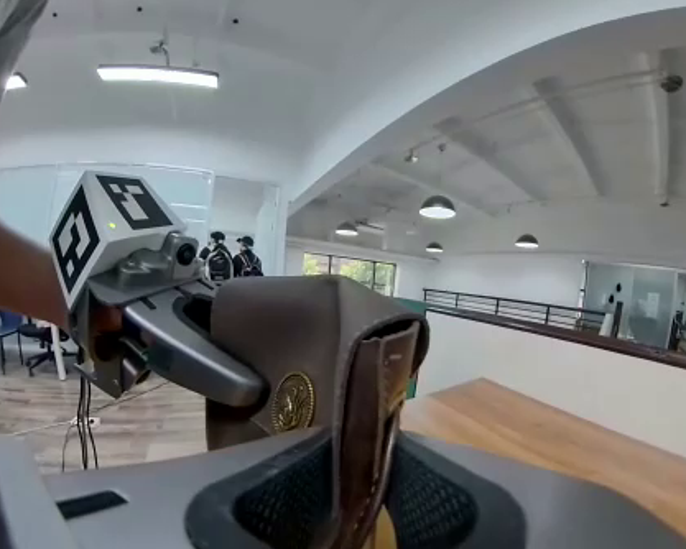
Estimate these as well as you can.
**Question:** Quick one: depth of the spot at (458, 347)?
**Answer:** approx. 0.9 m

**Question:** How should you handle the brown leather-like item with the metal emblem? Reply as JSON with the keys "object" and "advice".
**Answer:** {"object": "brown leather-like item", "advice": "Hold it gently but securely, and avoid scratching the material or scraping the emblem."}

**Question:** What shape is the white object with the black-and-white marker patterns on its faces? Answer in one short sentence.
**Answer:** It is shaped like a cube.

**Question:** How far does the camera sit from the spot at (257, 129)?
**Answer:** approx. 3.4 m

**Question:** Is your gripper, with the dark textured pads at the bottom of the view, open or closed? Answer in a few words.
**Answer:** Closed on the brown item

